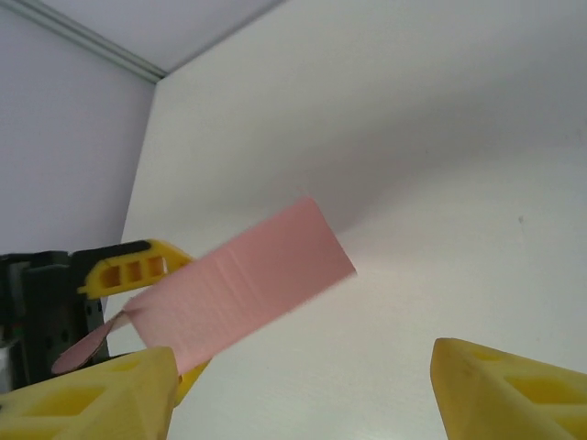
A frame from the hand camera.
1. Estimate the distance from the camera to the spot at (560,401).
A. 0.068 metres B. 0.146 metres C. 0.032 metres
A.
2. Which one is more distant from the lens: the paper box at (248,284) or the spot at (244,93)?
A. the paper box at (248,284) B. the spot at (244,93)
B.
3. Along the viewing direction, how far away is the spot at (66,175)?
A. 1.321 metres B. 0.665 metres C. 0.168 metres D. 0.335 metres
B.
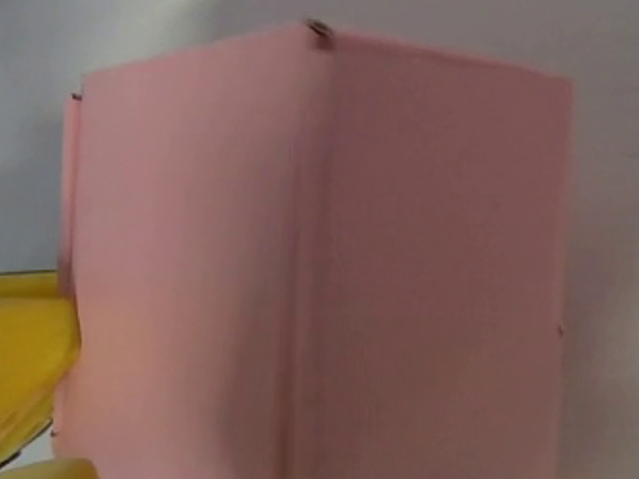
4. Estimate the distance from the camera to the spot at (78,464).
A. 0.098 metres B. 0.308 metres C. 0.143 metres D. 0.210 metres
A.
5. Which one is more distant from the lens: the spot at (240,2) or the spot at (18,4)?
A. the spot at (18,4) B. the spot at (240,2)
A.
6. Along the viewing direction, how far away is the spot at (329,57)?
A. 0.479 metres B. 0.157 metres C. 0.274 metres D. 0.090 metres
D.
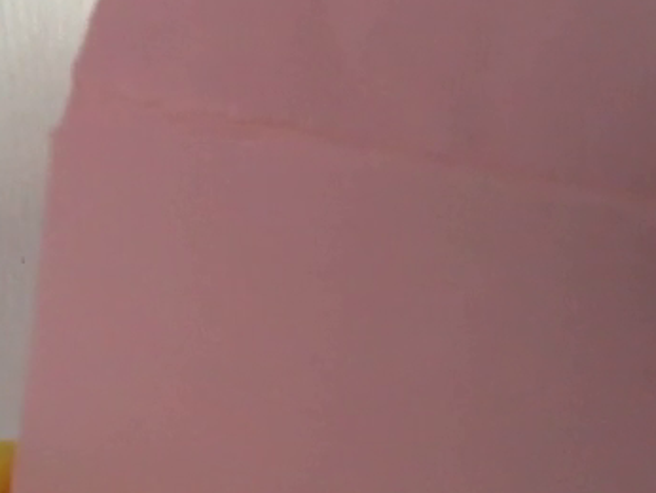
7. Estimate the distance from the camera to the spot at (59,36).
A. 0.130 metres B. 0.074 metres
A.
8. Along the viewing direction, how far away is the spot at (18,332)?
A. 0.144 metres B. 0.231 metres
A.
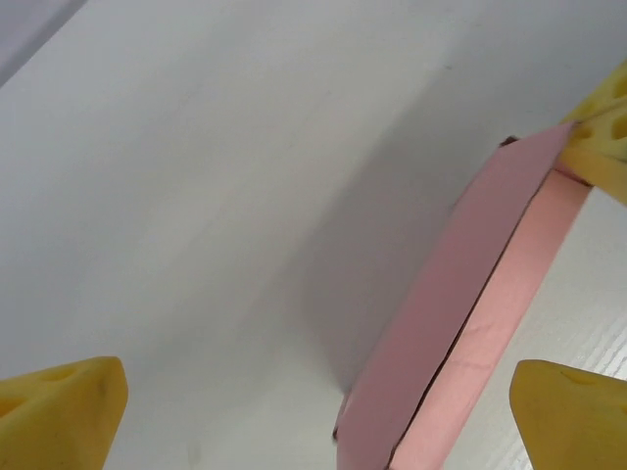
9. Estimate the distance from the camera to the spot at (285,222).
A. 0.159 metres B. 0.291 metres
B.
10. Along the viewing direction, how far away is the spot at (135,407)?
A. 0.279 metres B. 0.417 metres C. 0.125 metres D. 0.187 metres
A.
